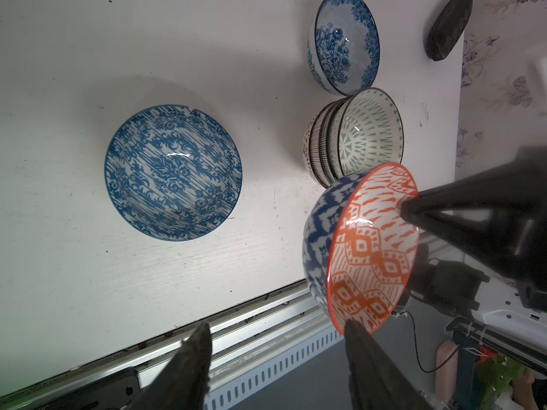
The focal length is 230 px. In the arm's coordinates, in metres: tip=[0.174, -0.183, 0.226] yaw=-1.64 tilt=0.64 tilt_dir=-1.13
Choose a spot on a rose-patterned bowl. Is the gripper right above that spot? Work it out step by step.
Rose-patterned bowl: pixel (346, 46)
Spot straight below the gripper: (193, 232)
Gap right in the picture ≈ 0.241 m
Gap up in the picture ≈ 0.221 m
Picture right, in the arm's axes = (cos(yaw), sin(yaw)) = (cos(-1.64), sin(-1.64)) = (-0.069, -0.998)
Picture up, in the arm's axes = (-sin(yaw), cos(yaw)) = (0.998, -0.069)
Move = gap right × picture right + gap up × picture up = 0.241 × (-0.069, -0.998) + 0.221 × (0.998, -0.069) = (0.204, -0.256) m
Target = tip + move = (0.174, -0.183) + (0.204, -0.256) = (0.378, -0.439) m
Length of the move = √(0.204² + (-0.256)²) = 0.327 m
Lined up (within 0.02 m)? 0.327 ≥ 0.02, so no
